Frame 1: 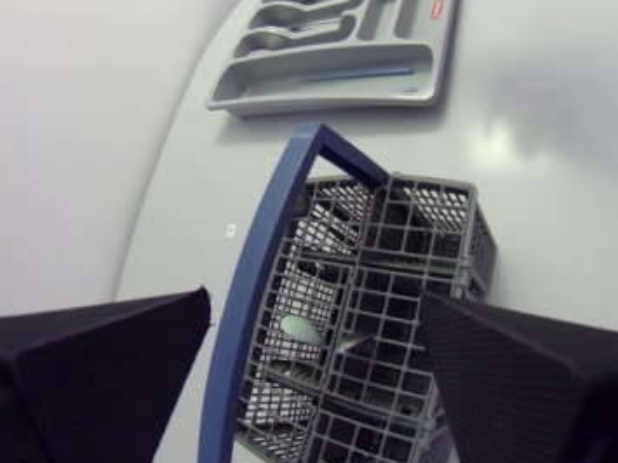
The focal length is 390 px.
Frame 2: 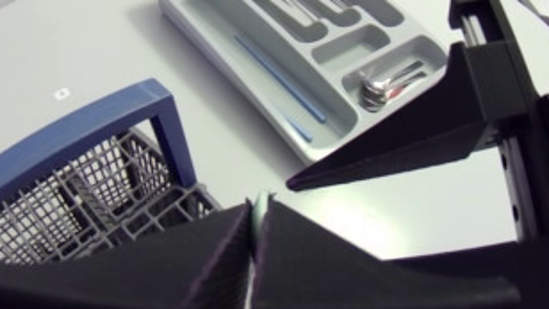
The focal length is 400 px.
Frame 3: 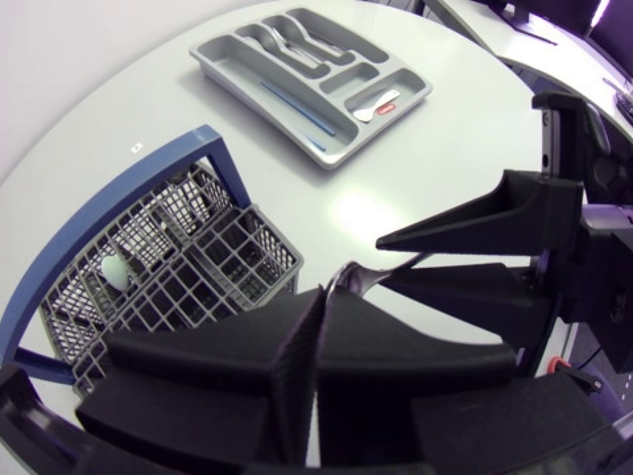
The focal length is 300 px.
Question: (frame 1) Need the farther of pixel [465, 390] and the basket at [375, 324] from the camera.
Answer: basket at [375, 324]

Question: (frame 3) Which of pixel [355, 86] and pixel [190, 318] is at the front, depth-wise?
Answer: pixel [190, 318]

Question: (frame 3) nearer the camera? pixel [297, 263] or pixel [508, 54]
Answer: pixel [297, 263]

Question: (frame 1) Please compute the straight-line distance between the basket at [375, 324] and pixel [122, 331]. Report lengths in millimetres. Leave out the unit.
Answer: 198

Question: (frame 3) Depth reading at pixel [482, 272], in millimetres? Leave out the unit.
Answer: 137

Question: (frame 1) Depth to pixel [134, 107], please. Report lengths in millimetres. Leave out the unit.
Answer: 676

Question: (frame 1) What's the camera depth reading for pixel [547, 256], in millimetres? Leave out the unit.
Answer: 298

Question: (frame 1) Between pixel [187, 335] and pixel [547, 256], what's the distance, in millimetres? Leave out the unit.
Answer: 312

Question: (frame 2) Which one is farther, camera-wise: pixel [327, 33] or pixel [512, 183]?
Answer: pixel [327, 33]

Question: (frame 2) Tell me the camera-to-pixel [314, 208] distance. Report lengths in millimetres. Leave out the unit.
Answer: 393

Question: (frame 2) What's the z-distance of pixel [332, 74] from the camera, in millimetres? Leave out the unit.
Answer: 444

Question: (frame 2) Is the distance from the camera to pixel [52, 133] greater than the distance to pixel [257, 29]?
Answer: no

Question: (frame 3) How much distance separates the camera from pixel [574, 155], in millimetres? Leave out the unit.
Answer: 94

